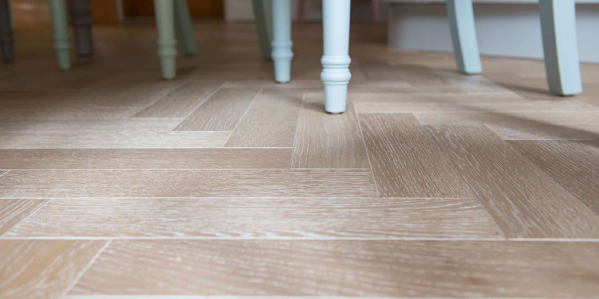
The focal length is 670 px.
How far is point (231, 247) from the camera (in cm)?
50.4
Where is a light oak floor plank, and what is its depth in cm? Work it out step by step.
Location: (262, 219)
Edge pixels: (11, 233), (492, 222)
Size in pixels = sqrt((492 - 11)**2 + (233 - 222)**2) = 481 px
Real size ~ 39.0 cm
Distance from the camera = focal length * real size / size in pixels = 670 * 39.0 / 481 = 54.3 cm
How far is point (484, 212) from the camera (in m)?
0.551
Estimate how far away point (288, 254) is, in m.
0.492
